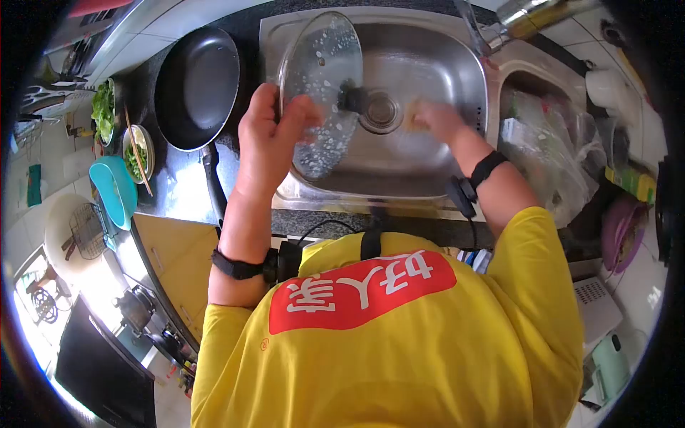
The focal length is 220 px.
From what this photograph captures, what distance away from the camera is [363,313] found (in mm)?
196

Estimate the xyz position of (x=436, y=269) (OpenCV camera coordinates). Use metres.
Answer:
(0.094, 0.056, 0.193)

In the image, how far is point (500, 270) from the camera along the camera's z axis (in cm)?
18.2

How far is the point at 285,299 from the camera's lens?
21.4 cm

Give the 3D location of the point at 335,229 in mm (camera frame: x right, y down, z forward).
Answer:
(-8, 34, 441)

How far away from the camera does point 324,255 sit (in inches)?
13.04

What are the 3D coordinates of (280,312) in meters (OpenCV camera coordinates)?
(-0.060, 0.101, 0.201)

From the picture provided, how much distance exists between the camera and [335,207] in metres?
0.42

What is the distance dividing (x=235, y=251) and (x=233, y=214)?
4.3 cm

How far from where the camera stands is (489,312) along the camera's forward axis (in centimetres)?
13.5

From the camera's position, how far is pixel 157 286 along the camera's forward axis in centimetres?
79.4

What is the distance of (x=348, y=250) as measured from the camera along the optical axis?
0.32m

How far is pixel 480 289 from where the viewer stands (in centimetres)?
15.7
